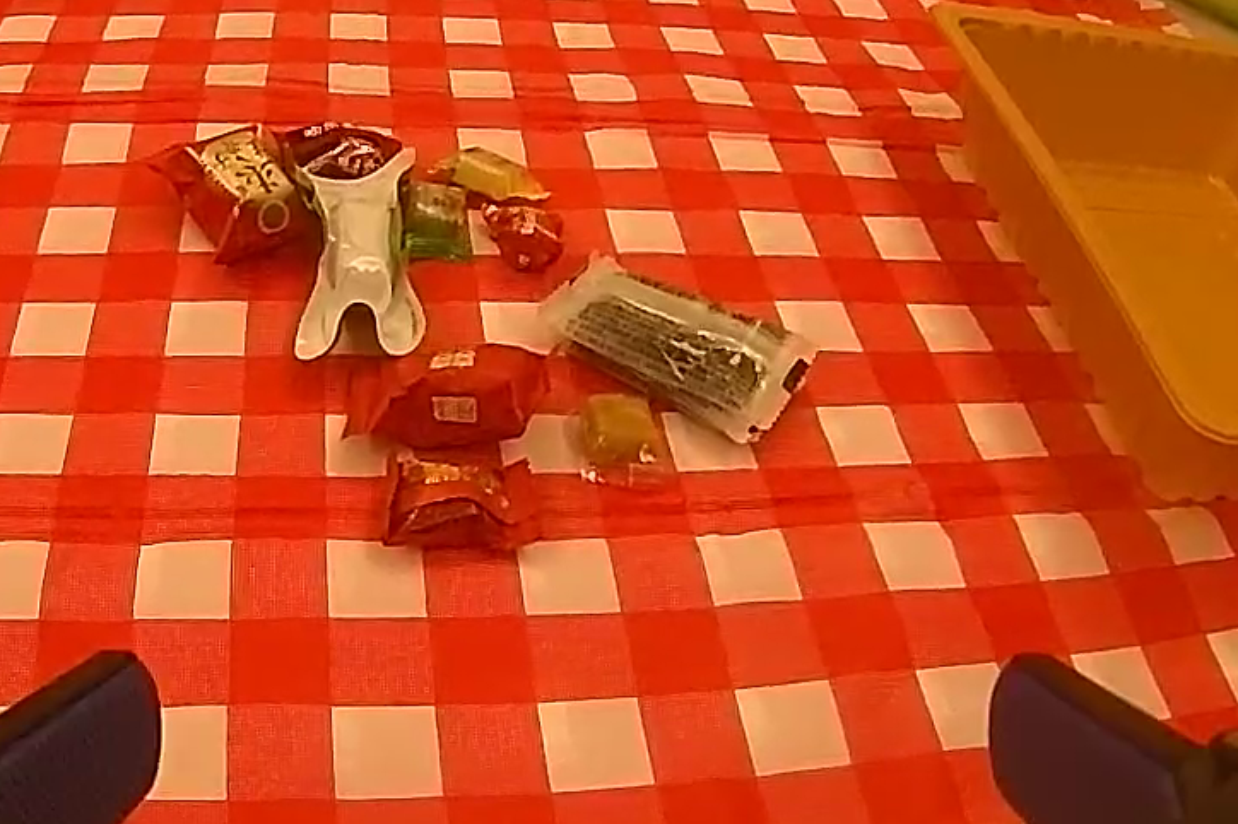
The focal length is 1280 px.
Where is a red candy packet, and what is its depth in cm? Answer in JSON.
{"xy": [472, 394], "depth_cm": 38.7}
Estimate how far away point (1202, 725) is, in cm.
35.0
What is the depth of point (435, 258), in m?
0.469
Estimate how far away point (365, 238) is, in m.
0.438
